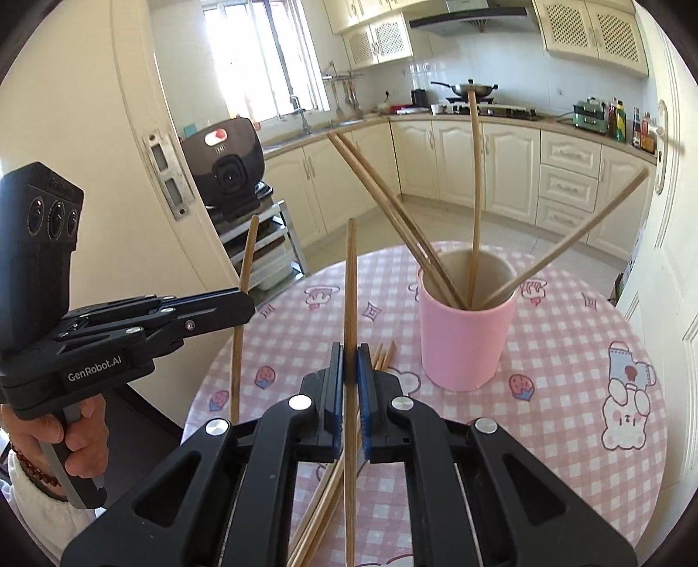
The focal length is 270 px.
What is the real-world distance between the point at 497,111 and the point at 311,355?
1916 mm

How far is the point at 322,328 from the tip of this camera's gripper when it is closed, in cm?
20.7

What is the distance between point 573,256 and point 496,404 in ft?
5.398

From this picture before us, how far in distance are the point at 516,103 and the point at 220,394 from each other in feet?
7.743

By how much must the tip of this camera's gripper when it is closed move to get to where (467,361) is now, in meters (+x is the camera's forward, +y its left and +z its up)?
(0.066, -0.094, -0.026)

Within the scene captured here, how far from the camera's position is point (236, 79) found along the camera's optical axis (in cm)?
153.5

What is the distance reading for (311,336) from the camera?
1.065 ft

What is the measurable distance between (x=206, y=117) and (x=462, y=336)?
2.107 meters

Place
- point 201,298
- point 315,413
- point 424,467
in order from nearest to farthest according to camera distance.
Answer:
point 424,467 < point 315,413 < point 201,298

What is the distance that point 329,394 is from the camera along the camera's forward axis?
8.3cm

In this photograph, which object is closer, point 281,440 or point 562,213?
point 281,440

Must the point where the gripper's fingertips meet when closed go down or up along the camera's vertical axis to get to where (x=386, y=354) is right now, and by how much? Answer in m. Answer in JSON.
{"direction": "down", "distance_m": 0.038}

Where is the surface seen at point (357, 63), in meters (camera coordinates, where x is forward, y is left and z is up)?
(1.938, -0.083, 2.109)

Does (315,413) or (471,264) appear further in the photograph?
(471,264)

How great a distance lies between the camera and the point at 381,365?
0.266 m

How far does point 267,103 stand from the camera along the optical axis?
70.98 inches

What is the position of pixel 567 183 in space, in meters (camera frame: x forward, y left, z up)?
(1.125, -1.311, 0.599)

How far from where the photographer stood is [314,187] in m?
1.678

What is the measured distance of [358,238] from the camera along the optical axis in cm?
192.5

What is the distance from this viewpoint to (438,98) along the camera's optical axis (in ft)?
6.154

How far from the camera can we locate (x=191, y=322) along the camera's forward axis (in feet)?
0.373

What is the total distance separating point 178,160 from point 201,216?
0.097 m

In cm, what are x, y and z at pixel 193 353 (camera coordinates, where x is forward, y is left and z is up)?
(40.1, 26.7, -11.9)

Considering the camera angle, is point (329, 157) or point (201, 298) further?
point (329, 157)

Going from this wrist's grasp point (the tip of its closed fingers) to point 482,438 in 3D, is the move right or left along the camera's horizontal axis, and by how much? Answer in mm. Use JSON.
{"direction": "right", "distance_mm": 36}

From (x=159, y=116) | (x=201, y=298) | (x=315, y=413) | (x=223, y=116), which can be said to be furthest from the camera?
(x=223, y=116)
